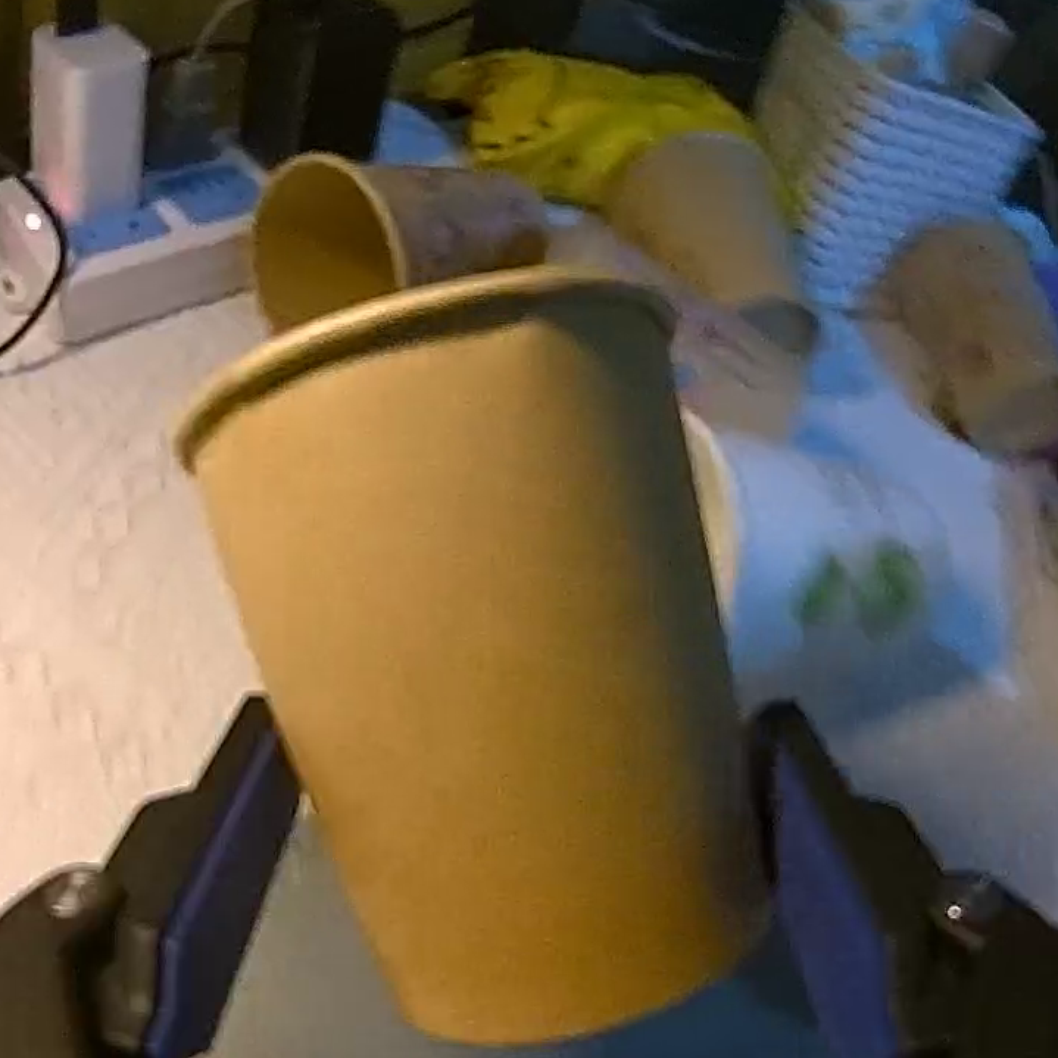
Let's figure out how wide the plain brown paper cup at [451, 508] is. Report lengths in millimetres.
53 mm
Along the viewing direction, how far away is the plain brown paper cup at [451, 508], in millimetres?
91 mm
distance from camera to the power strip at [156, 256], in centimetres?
26.6 cm
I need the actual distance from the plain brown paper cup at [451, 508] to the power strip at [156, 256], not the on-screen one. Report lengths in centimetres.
22.0 cm
